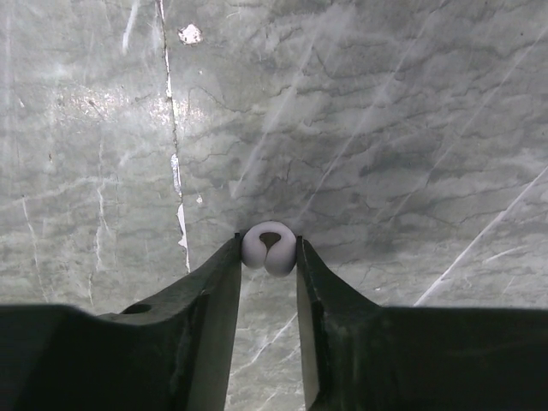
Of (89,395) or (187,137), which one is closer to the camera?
(89,395)

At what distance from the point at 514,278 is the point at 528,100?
0.089 meters

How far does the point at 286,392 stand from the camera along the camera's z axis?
21.6 cm

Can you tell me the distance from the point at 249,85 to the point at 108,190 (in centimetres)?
7.3

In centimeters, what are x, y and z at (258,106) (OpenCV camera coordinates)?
(-0.8, -3.4, 11.8)

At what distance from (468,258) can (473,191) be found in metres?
0.037

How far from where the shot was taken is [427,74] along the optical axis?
0.112 metres

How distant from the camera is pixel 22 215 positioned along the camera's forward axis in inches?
5.64

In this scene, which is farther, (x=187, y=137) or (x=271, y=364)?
(x=271, y=364)

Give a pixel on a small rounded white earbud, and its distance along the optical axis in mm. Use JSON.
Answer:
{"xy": [278, 257], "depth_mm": 145}

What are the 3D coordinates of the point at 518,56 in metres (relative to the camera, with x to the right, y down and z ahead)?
(0.078, -0.048, 0.109)

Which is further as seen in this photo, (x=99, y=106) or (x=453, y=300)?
(x=453, y=300)

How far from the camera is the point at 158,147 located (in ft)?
0.415

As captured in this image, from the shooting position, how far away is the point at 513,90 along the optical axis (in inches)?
4.50

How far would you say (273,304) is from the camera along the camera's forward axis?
0.563 ft

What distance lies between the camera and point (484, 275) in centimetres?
16.0

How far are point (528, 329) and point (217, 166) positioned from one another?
11.3 centimetres

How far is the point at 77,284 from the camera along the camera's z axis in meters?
0.165
